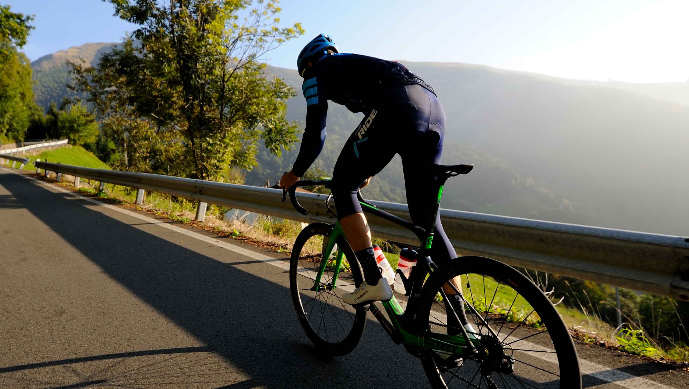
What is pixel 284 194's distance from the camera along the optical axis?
9.41 feet

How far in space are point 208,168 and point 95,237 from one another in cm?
1205

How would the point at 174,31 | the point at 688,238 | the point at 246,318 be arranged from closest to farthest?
the point at 688,238 → the point at 246,318 → the point at 174,31

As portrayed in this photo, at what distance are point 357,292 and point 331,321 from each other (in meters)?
0.72

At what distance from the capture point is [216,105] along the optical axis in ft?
66.2

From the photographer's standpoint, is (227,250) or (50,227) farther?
(50,227)

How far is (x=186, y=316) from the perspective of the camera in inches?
131

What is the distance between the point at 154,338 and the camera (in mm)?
2895

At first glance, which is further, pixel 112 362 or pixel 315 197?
pixel 315 197

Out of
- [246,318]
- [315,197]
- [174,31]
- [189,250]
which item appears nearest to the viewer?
[246,318]

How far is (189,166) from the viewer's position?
18.5 m

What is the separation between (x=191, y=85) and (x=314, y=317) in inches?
733

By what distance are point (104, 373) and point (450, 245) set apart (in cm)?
195

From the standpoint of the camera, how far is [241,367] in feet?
8.21

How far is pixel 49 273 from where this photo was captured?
4457 millimetres

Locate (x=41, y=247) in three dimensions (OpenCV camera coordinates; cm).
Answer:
(-382, 67, 570)

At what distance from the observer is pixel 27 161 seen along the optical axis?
31062mm

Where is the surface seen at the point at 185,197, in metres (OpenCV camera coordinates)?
(-2.92, 0.06, 8.32)

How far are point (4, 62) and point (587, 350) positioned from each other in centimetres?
4269

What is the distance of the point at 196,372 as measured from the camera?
2.46 meters

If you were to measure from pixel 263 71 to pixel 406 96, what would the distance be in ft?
63.1

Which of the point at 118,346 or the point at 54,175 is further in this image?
the point at 54,175

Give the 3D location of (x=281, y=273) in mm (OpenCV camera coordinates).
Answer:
(-627, 789, 4508)
